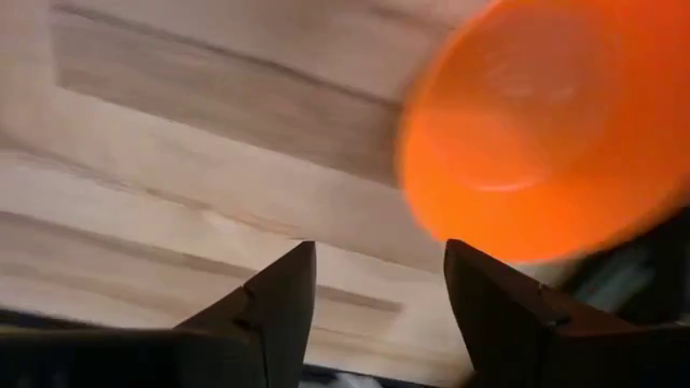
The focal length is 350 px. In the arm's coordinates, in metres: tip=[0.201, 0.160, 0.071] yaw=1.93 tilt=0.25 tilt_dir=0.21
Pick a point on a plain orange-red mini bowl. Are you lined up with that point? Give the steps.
Plain orange-red mini bowl: at (544, 157)
Spot straight below the gripper: (380, 132)
Offset right in the image ≈ 0.087 m
Offset up in the image ≈ -0.010 m
Image right, in the arm's axes = (cos(yaw), sin(yaw)) = (cos(1.93), sin(1.93)) = (-0.352, 0.936)
Image up, in the arm's axes = (-sin(yaw), cos(yaw)) = (-0.936, -0.352)
Move = offset right × image right + offset up × image up = 0.087 × (-0.352, 0.936) + (-0.010) × (-0.936, -0.352) = (-0.021, 0.085) m
Target = tip + move = (0.201, 0.160) + (-0.021, 0.085) = (0.180, 0.245) m
Distance to move = √((-0.021)² + 0.085²) = 0.088 m
Lined up (within 0.02 m)? 0.088 ≥ 0.02, so no
